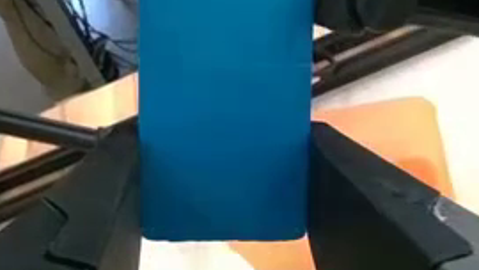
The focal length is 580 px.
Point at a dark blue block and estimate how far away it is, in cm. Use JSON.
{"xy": [224, 25], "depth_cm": 9.8}
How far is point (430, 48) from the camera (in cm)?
62.8
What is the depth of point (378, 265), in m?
0.076
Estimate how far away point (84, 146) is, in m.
0.642
